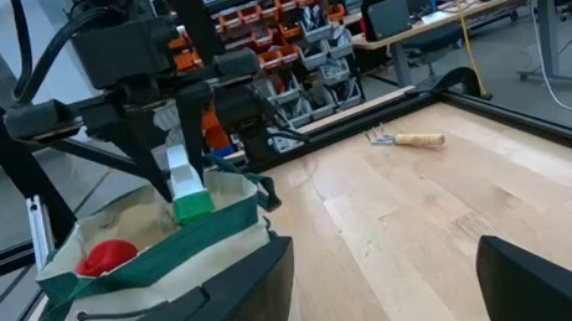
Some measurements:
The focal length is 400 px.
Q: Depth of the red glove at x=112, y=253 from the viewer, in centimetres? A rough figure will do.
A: About 29cm.
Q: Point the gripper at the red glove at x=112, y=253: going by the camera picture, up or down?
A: Down.
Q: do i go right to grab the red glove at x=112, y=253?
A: No.
